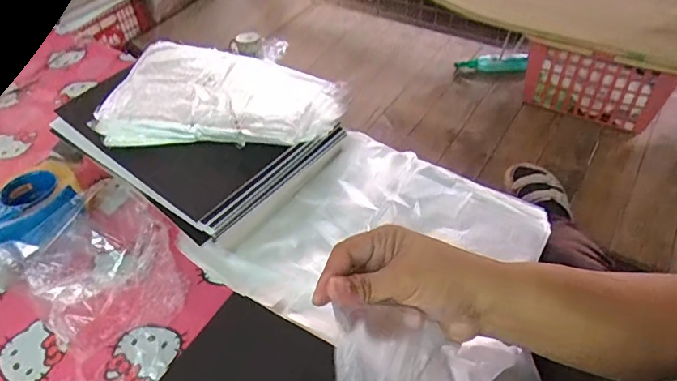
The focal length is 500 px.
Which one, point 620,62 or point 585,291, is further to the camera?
point 620,62

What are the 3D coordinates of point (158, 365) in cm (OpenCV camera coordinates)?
(-20.9, 20.2, 57.9)

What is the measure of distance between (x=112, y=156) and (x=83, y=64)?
0.380 meters

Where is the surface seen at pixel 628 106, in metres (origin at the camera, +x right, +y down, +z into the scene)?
(0.721, -0.208, 1.242)

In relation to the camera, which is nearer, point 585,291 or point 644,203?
point 585,291

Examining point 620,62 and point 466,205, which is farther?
point 620,62

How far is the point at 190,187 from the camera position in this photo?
0.741 m

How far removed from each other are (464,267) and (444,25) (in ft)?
4.451

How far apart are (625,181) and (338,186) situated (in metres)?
0.837

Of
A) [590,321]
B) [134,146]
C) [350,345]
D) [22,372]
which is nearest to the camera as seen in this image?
[350,345]

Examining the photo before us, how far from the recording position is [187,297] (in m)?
0.646

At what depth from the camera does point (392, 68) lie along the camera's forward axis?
4.528 ft

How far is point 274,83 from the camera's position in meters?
0.798

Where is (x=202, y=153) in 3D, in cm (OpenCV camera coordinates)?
(-19.7, -5.3, 72.3)

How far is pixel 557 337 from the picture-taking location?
0.353m

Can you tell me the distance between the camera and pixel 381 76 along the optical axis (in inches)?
56.89

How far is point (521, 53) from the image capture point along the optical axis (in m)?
1.509

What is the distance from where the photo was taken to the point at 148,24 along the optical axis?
147.8cm

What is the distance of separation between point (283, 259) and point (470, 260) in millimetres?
335

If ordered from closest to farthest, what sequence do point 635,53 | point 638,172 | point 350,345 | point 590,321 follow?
point 350,345
point 590,321
point 635,53
point 638,172

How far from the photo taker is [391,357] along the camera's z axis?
319mm

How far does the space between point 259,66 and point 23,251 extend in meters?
0.442

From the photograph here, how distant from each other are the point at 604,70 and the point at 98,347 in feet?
3.918
